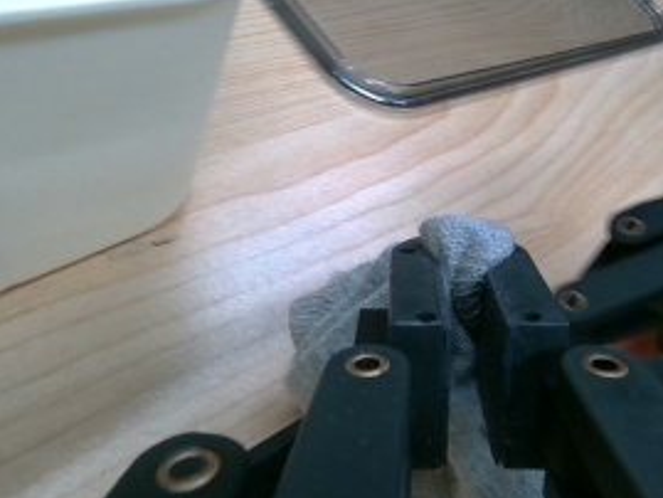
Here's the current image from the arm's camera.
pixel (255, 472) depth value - 6.3 cm
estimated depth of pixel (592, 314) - 9.5 cm
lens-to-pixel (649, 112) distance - 28.0 cm
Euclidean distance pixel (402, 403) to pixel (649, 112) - 29.3 cm
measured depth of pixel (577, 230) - 20.5 cm
